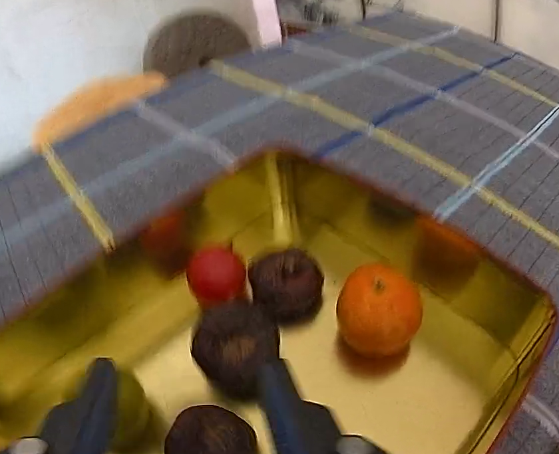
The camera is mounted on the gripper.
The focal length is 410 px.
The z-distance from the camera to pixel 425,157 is 29.6cm.
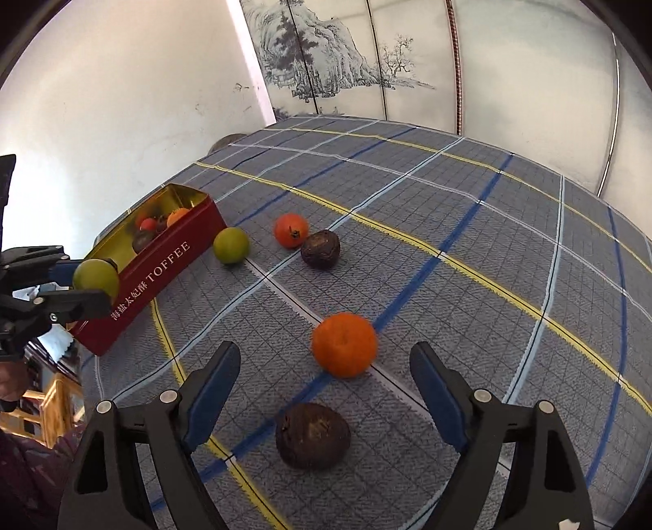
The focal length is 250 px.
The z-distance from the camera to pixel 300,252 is 23.1cm.
